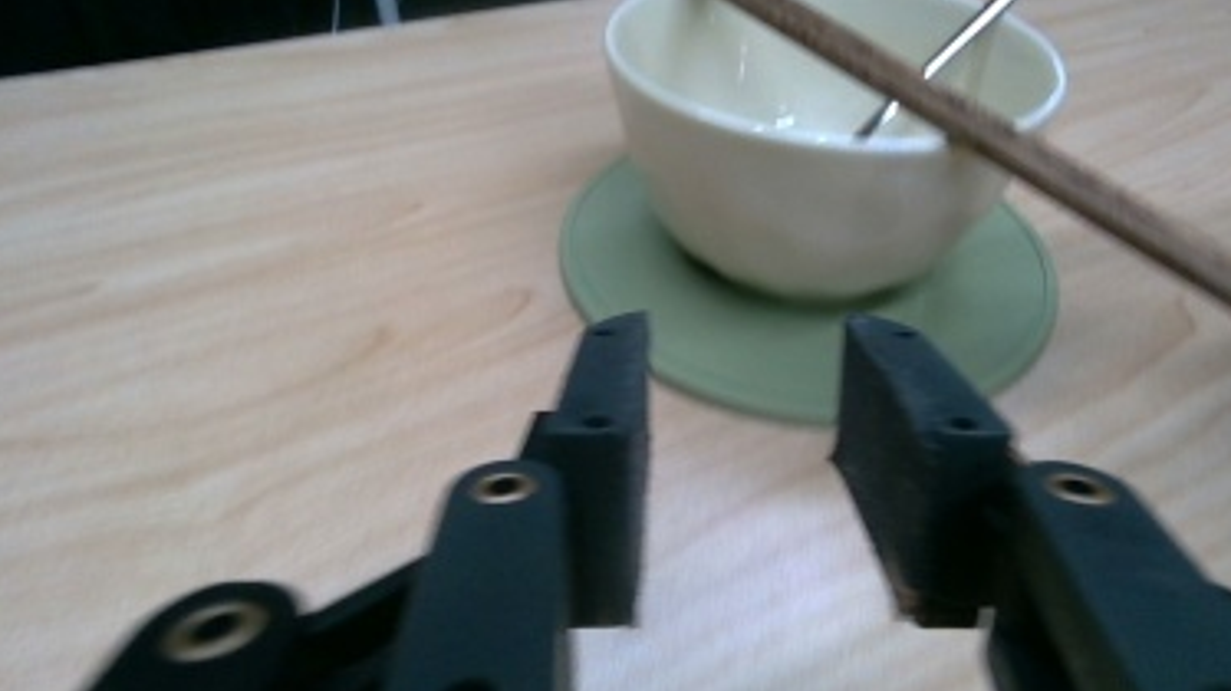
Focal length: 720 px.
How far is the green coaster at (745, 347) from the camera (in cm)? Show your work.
Physical size ~ 14.7 cm
Edges: (563, 275), (1047, 330)
Apparent size = sqrt((1047 - 563)**2 + (330 - 275)**2) = 487 px
Distance = focal length * physical size / apparent size = 720 * 14.7 / 487 = 21.7 cm
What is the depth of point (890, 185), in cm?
15.6
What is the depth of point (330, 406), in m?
0.184
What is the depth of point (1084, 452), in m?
0.183
